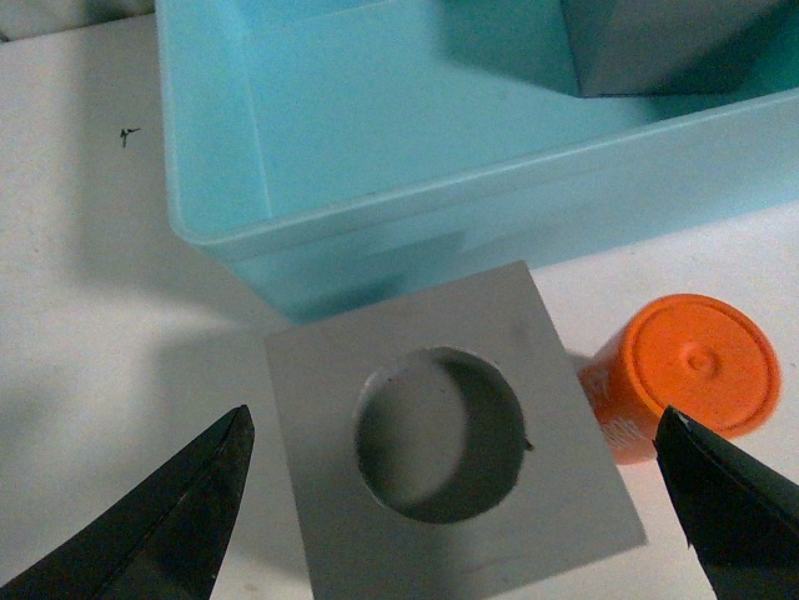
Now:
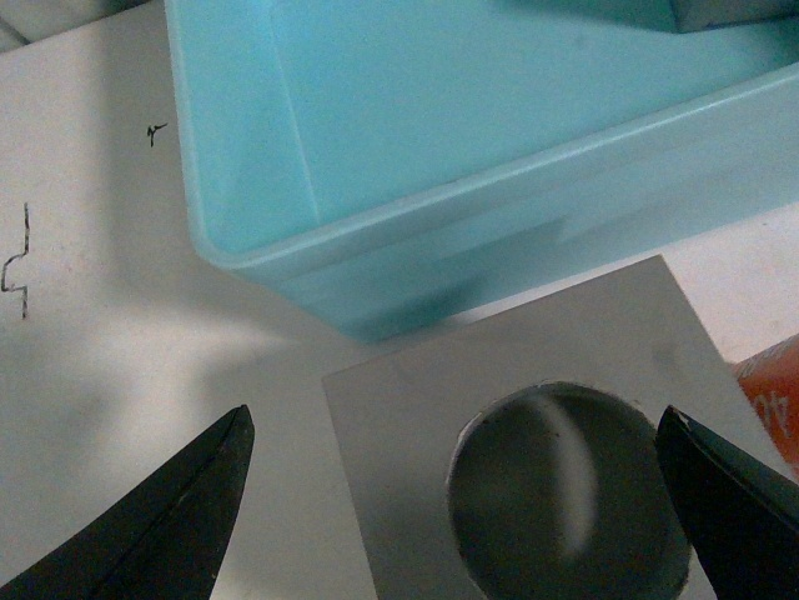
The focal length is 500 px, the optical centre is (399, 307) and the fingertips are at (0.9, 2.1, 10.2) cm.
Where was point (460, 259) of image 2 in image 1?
[383, 256]
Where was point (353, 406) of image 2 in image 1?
[288, 359]
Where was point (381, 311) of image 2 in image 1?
[318, 297]
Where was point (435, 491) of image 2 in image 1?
[345, 424]
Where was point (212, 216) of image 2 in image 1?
[186, 202]
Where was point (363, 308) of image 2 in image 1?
[304, 293]
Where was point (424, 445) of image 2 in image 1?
[339, 389]
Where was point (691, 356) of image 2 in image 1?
[536, 333]
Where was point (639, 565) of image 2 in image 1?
[491, 483]
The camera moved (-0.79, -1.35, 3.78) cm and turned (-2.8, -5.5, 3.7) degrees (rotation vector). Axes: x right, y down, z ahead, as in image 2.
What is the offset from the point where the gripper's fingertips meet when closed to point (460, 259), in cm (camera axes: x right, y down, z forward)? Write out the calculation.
Match in image 1: (383, 256)
Lens distortion: small
Without the rotation = (383, 256) rotated by (2.8, 5.5, -3.7) degrees = (427, 231)
Parallax in x = 427 − 460 = -33 px
Pixels from centre = 427 − 399 = 28 px
Depth = (focal length × move right − pixels from centre × move ahead) / parallax = (500 × (-0.79) − 28 × 3.78) / (-33) = (-395 − 105.84) / (-33) = -500.84 / (-33) = 15.2 cm
Right of the camera = (x − centre x) × depth / focal length = (460 − 399) × 15.2 / 500 = 1.9 cm
Down from the camera = (y − centre y) × depth / focal length = (259 − 307) × 15.2 / 500 = -1.5 cm
Offset = (right, down, depth) − fingertips = (1.9, -1.5, 15.2) − (0.9, 2.1, 10.2) = (1.0, -3.6, 5.0) cm
Would the fingertips close on that exact spot? no
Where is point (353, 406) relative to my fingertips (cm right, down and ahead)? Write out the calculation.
Match in image 1: (288, 359)
Lens distortion: small
Without the rotation = (288, 359) rotated by (2.8, 5.5, -3.7) degrees = (340, 339)
Parallax in y = 339 − 406 = -67 px
Pixels from centre = 339 − 307 = 32 px
Depth = (focal length × move down − pixels from centre × move ahead) / parallax = (500 × (-1.35) − 32 × 3.78) / (-67) = (-675 − 120.96) / (-67) = -795.96 / (-67) = 11.9 cm
Right of the camera = (x − centre x) × depth / focal length = (353 − 399) × 11.9 / 500 = -1.1 cm
Down from the camera = (y − centre y) × depth / focal length = (406 − 307) × 11.9 / 500 = 2.4 cm
Offset = (right, down, depth) − fingertips = (-1.1, 2.4, 11.9) − (0.9, 2.1, 10.2) = (-2.0, 0.3, 1.7) cm
Would the fingertips close on that exact spot? maybe
